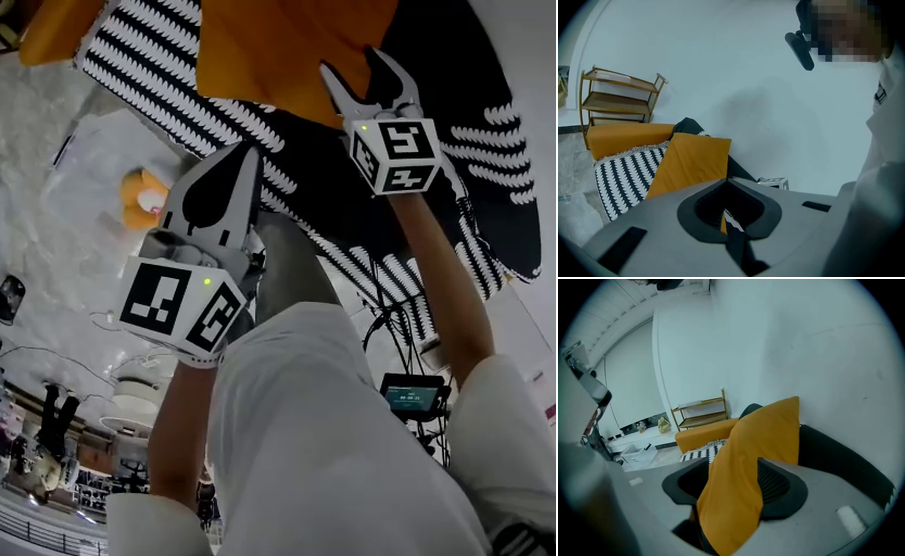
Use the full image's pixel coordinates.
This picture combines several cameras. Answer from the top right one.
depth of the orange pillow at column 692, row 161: 40 centimeters
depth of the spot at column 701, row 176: 37 centimeters
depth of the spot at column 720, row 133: 60 centimeters
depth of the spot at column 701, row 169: 39 centimeters
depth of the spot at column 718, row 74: 55 centimeters
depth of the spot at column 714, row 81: 57 centimeters
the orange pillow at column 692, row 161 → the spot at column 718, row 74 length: 62 centimeters
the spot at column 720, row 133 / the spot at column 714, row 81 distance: 39 centimeters
